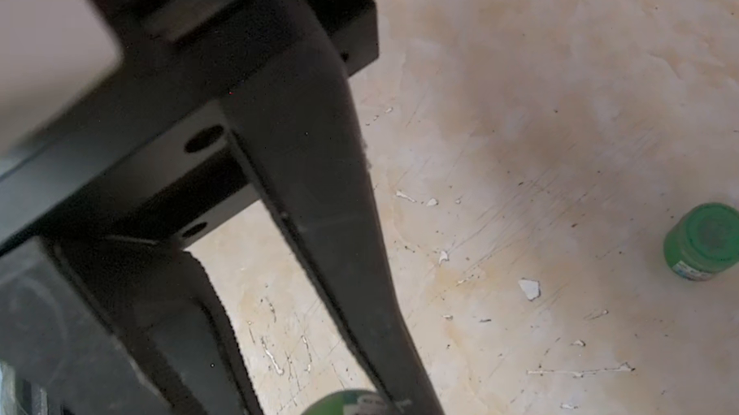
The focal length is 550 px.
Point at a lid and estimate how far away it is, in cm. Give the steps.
Location: (718, 232)
Edges: (696, 254), (738, 212)
Apparent size = √((738 − 696)² + (254 − 212)²) = 59 px
True size ≈ 3.1 cm
Distance from the camera = focal length × true size ÷ apparent size = 550 × 3.1 ÷ 59 = 28.9 cm
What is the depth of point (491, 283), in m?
0.34
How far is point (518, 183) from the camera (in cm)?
35.8
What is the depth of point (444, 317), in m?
0.34
